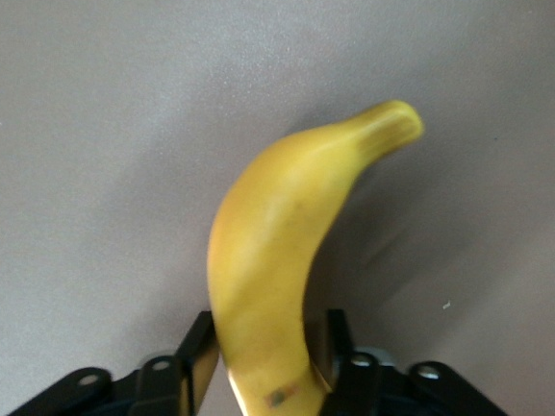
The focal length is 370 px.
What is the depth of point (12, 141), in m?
0.146
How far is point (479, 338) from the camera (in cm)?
17.2
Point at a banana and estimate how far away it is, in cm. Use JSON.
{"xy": [277, 213], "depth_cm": 12.2}
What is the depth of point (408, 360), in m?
0.172
